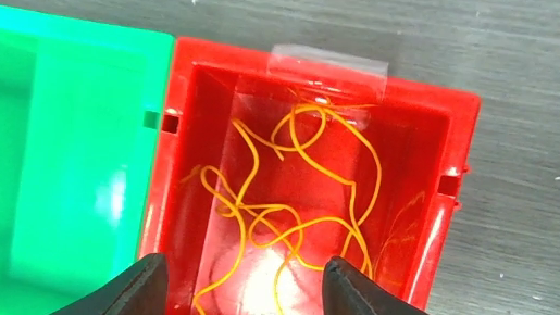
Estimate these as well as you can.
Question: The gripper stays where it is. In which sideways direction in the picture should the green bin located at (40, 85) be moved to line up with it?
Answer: Right

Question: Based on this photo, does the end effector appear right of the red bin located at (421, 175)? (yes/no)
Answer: No

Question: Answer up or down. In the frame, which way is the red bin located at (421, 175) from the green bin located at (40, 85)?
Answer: Down

